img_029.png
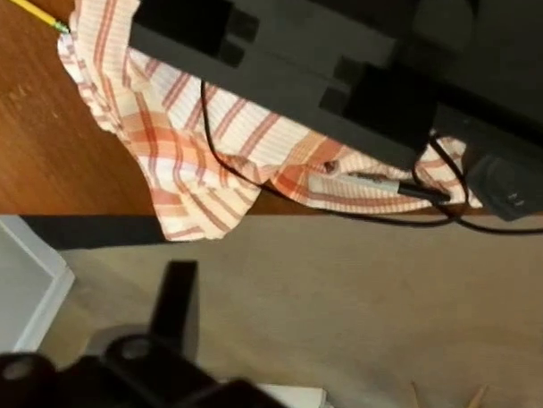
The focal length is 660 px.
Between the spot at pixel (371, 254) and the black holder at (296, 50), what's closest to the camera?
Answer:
The black holder at (296, 50).
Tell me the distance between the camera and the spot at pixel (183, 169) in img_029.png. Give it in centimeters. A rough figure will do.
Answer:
69 centimeters.
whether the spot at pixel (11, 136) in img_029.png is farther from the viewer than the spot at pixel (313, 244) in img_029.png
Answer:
No.
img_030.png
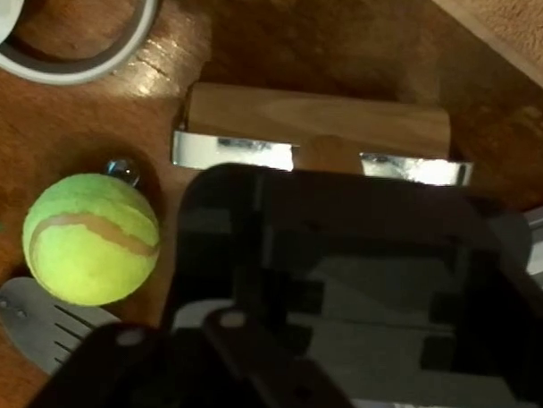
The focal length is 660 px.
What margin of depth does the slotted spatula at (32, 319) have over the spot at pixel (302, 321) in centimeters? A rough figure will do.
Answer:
20 centimeters.
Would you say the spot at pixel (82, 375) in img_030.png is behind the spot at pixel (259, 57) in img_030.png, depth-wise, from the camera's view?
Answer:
No.
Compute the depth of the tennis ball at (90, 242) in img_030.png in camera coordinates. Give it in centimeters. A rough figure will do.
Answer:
29 centimeters.
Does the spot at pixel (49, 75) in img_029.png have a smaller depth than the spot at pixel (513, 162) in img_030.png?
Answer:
No.
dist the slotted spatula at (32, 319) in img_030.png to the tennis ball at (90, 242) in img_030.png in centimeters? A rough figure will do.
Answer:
9 centimeters.
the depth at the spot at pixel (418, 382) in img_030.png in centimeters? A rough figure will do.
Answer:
15 centimeters.
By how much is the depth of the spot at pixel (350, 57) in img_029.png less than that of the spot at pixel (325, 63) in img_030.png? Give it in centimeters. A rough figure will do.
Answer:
14 centimeters.
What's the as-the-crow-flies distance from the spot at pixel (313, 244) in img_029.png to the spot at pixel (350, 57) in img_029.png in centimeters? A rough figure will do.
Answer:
179 centimeters.
